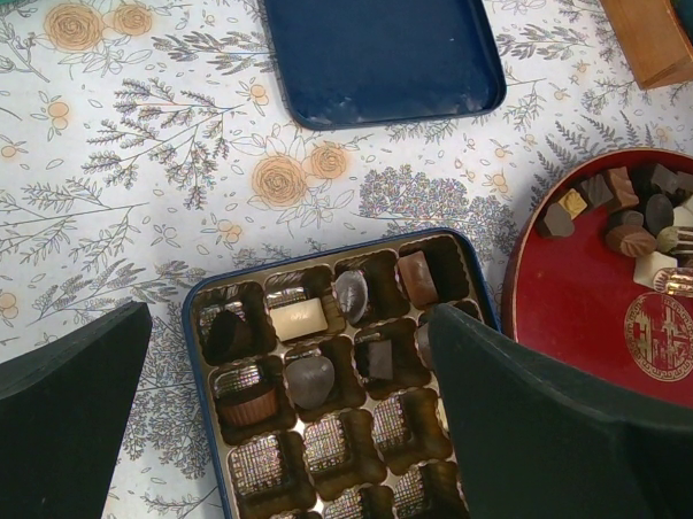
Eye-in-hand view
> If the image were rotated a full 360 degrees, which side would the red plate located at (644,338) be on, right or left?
right
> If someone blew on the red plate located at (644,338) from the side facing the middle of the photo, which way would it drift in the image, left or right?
right
